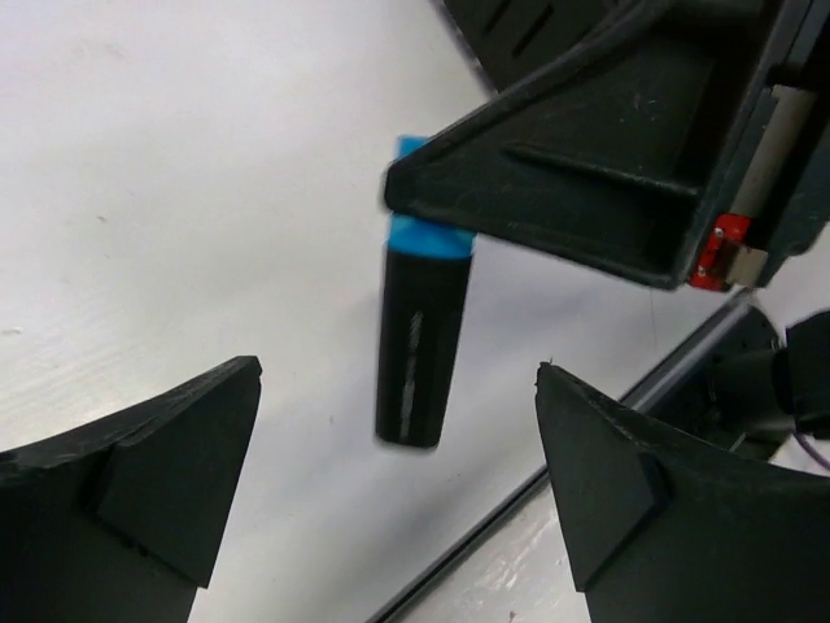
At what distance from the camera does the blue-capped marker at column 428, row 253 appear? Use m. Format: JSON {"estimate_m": 0.143}
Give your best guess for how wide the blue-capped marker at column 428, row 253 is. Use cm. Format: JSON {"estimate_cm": 2.4}
